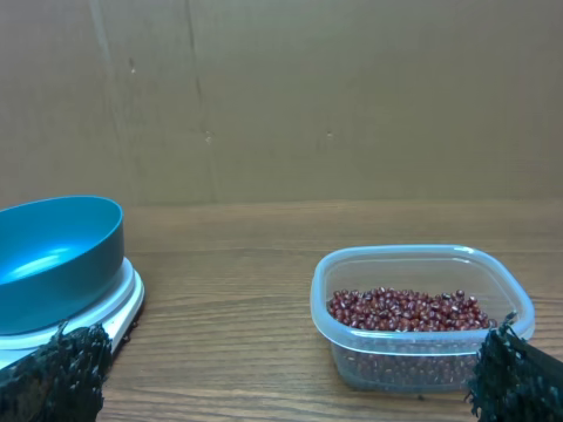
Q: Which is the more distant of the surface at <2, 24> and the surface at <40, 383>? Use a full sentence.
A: From the camera's viewpoint, the farther of the surface at <2, 24> and the surface at <40, 383> is the surface at <2, 24>.
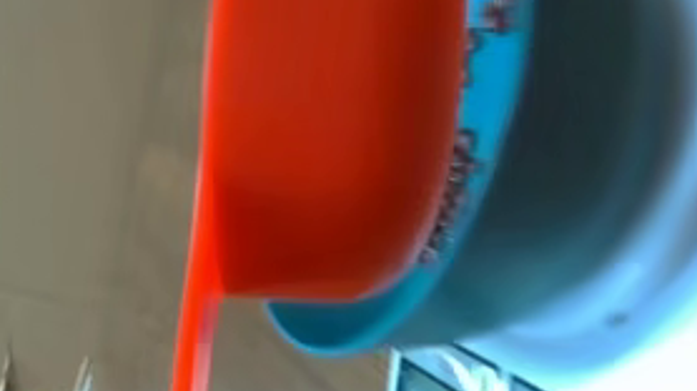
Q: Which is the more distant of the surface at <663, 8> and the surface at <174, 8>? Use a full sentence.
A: From the camera's viewpoint, the farther of the surface at <663, 8> and the surface at <174, 8> is the surface at <174, 8>.
